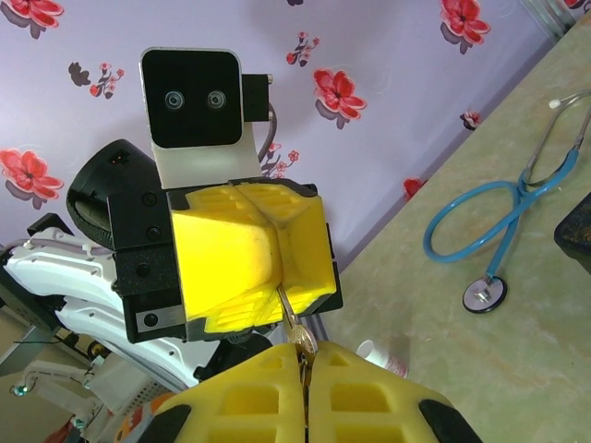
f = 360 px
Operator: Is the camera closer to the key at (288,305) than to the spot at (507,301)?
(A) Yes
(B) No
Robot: A
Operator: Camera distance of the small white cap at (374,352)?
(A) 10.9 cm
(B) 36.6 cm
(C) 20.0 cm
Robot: B
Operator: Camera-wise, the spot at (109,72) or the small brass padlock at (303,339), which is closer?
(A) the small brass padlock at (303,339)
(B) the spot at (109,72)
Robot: A
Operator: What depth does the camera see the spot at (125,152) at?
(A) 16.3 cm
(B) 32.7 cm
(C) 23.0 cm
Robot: C
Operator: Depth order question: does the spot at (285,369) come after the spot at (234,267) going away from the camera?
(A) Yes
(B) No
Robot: B
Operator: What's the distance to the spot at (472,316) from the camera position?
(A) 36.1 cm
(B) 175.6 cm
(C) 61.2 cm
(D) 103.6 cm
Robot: A
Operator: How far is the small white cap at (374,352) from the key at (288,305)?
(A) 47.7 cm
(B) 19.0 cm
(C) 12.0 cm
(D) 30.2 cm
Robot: D
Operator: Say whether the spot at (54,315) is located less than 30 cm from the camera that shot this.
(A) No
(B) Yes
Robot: A
